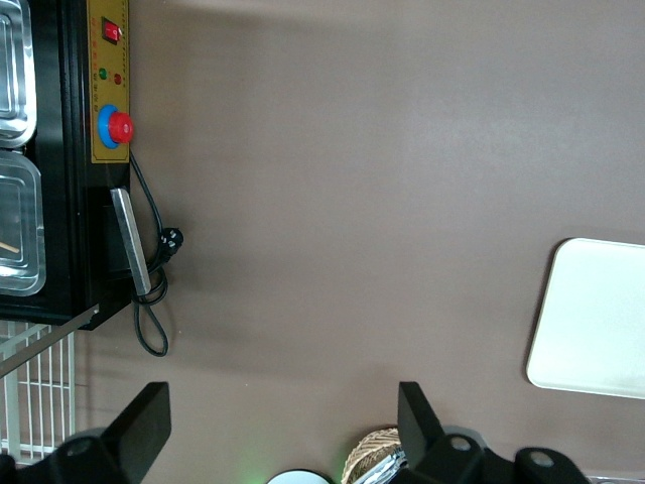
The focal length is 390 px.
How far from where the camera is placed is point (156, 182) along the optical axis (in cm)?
60.0

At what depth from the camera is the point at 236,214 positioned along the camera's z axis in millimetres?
608

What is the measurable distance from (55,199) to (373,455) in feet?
1.993

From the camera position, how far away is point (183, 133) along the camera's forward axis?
58.4cm

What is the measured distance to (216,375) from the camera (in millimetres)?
669

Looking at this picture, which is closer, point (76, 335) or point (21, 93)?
point (21, 93)

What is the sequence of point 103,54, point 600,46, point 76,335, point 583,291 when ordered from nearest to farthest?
point 103,54, point 600,46, point 583,291, point 76,335

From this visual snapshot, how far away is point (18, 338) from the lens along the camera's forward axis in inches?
19.22

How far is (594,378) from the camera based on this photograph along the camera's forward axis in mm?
648

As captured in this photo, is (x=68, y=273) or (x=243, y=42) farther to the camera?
(x=243, y=42)

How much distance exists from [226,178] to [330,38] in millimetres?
252

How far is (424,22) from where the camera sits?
1.788 ft

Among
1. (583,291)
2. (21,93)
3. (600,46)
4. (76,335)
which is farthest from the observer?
(76,335)

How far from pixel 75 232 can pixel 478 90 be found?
569 mm

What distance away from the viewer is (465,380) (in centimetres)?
65.9

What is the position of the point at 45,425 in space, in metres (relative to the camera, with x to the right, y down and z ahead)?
(-0.501, 0.319, 0.697)

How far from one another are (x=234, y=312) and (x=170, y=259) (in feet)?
0.433

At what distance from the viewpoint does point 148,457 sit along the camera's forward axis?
11.9cm

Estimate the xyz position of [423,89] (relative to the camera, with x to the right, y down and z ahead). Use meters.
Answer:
(0.142, -0.229, 0.563)

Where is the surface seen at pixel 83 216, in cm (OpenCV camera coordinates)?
(-29.4, -3.8, 47.1)

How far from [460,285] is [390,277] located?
0.112 metres

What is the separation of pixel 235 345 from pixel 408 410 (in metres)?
0.576

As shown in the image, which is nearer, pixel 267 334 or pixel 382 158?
pixel 382 158
